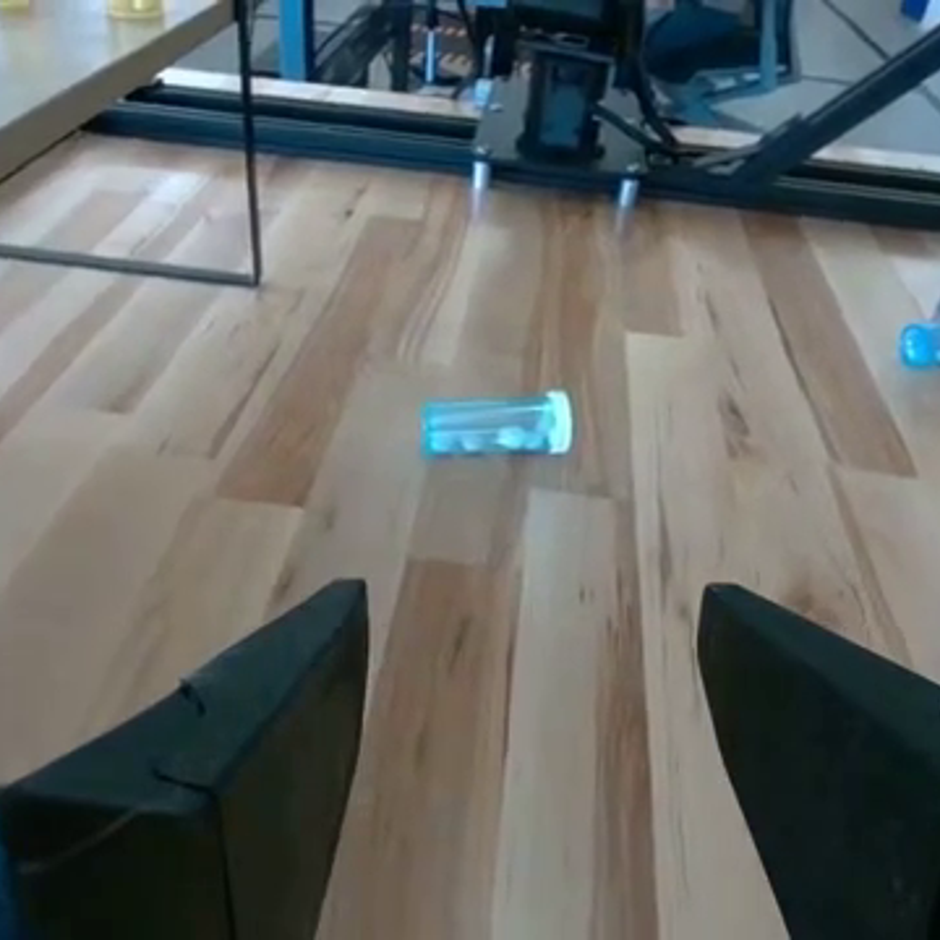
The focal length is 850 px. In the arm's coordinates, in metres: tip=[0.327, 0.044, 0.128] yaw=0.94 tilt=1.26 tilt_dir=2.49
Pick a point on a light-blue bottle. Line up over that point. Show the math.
Light-blue bottle: at (500, 426)
Going straight down, the gripper lands: below the image
Offset right in the image ≈ 0.009 m
Offset up in the image ≈ 0.231 m
Image right, in the arm's axes = (cos(yaw), sin(yaw)) = (cos(0.94), sin(0.94)) = (0.590, 0.808)
Image up, in the arm's axes = (-sin(yaw), cos(yaw)) = (-0.808, 0.590)
Move = offset right × image right + offset up × image up = 0.009 × (0.590, 0.808) + 0.231 × (-0.808, 0.590) = (-0.181, 0.144) m
New position = tip + move = (0.327, 0.044) + (-0.181, 0.144) = (0.146, 0.188) m
Distance to move = √((-0.181)² + 0.144²) = 0.231 m
Lined up before the move (within 0.02 m)? 0.231 ≥ 0.02, so no
